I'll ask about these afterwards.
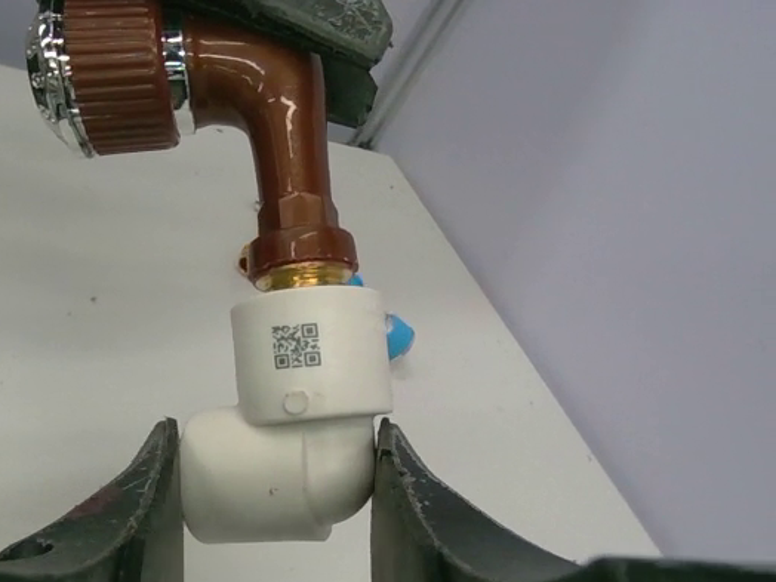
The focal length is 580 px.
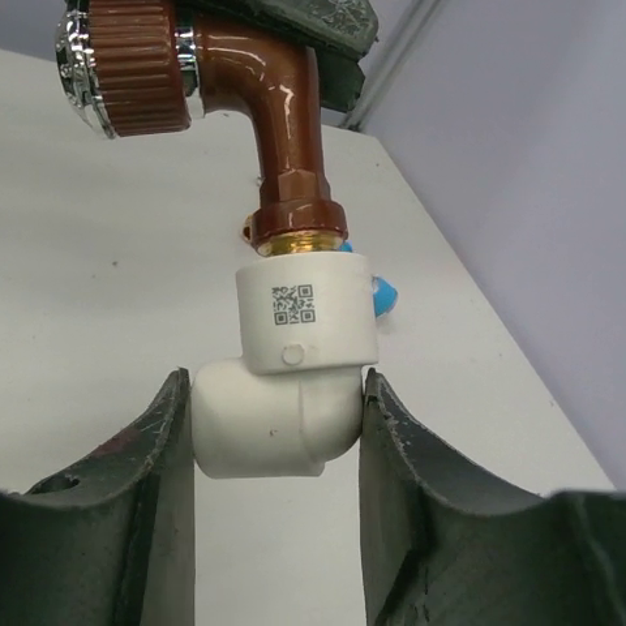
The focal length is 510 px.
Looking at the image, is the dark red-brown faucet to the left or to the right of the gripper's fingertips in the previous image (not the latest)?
left
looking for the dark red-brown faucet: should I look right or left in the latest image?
left
